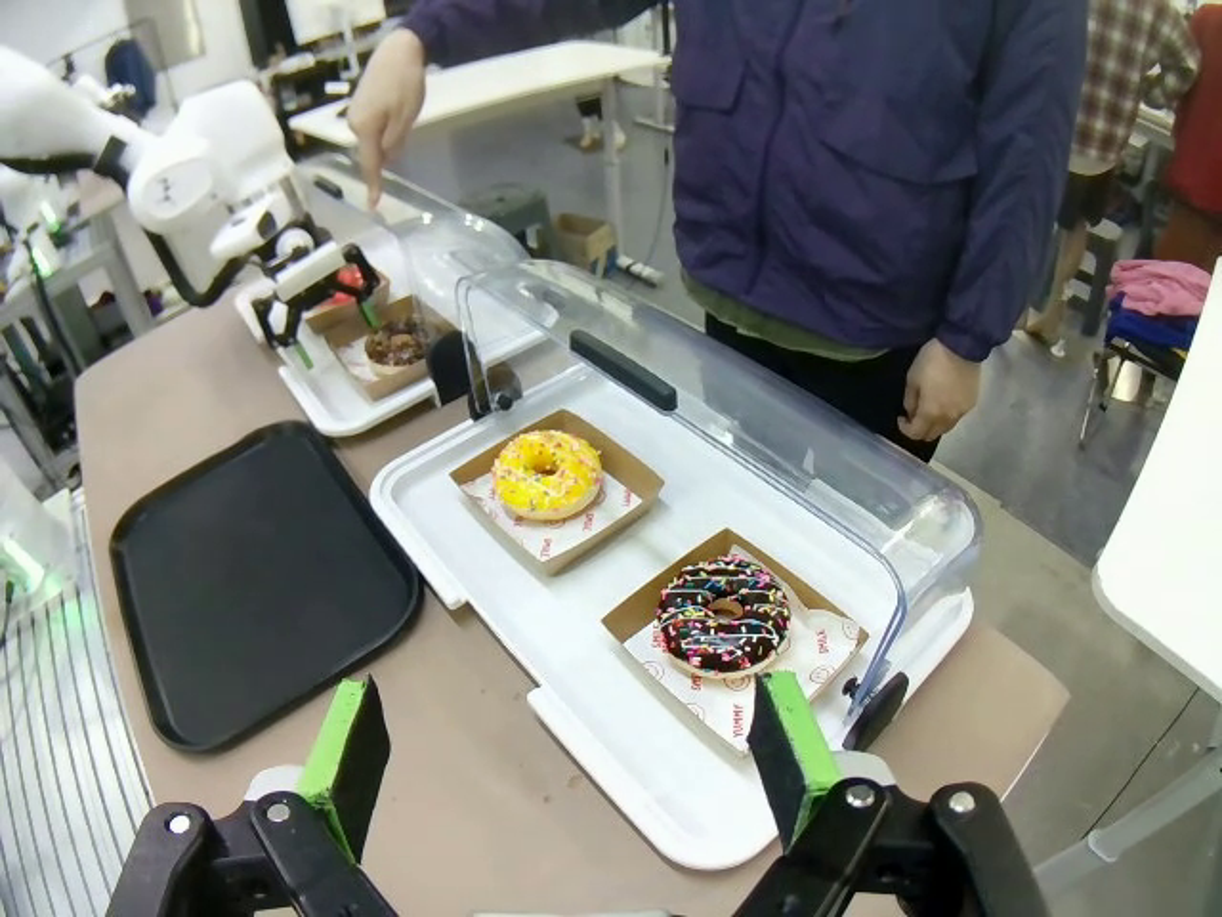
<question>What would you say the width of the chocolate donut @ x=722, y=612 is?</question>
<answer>Best guess: 91 mm.</answer>
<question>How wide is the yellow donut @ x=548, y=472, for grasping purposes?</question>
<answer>Somewhere near 91 mm.</answer>
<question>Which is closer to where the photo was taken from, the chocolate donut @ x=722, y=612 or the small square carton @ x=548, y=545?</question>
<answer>The chocolate donut is the nearer one.</answer>
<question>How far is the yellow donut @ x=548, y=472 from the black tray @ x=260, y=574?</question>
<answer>Best guess: 280 mm.</answer>
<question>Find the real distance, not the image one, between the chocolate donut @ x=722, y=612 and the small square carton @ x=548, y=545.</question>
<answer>Just about 162 mm.</answer>
